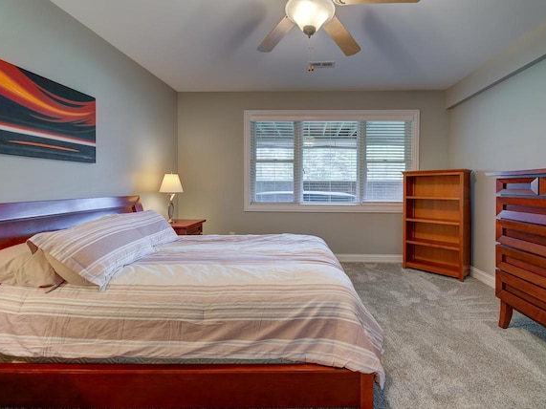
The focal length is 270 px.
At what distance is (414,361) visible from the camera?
173 cm

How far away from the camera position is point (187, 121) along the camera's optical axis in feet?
13.2

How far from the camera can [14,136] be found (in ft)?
5.80

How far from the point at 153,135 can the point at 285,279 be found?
2812 millimetres

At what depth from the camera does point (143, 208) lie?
124 inches

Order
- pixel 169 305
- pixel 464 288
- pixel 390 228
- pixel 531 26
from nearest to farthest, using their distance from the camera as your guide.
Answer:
1. pixel 169 305
2. pixel 531 26
3. pixel 464 288
4. pixel 390 228

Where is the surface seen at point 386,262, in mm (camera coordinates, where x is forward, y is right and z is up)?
(3880, 1671, -847)

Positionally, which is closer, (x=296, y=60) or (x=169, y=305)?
(x=169, y=305)

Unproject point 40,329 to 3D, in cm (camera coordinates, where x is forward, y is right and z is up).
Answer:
(131, -111, -60)

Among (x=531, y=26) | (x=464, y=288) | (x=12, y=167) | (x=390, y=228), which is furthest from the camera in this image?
(x=390, y=228)

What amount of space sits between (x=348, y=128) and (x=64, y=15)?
3303 mm

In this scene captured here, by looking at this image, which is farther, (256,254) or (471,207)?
(471,207)

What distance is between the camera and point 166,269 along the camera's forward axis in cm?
152

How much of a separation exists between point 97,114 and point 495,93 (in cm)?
413

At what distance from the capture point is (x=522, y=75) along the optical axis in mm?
2577

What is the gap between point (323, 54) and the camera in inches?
111

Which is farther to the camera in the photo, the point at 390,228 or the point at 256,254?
the point at 390,228

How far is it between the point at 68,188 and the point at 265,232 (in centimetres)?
248

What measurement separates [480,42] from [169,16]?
2865mm

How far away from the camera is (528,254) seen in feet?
5.87

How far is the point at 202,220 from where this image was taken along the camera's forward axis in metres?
3.59

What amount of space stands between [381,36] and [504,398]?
2808 millimetres

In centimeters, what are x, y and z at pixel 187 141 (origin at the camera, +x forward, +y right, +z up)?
(404, -127, 94)
